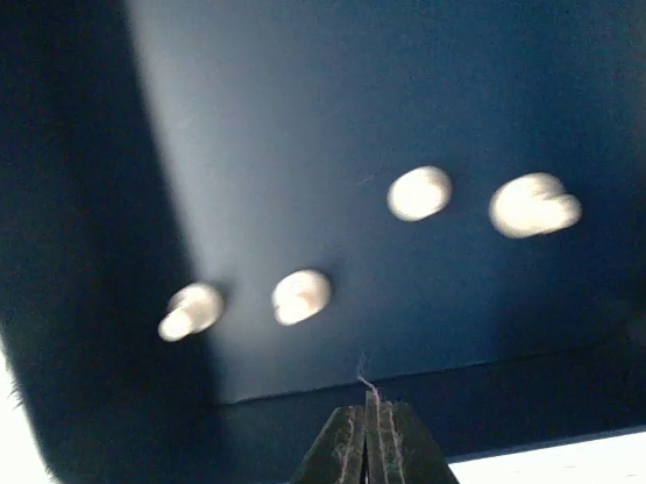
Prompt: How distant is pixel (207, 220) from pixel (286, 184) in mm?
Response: Approx. 30 millimeters.

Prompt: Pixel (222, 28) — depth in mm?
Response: Approx. 164 millimeters.

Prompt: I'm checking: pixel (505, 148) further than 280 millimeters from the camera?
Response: No.

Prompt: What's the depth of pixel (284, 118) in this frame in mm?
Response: Approx. 167 millimeters.

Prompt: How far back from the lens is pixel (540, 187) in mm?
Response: Approx. 162 millimeters.

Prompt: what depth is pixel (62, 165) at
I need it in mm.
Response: Approx. 170 millimeters.

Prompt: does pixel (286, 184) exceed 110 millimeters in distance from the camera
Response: Yes.

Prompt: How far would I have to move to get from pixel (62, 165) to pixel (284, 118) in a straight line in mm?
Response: Approx. 74 millimeters.

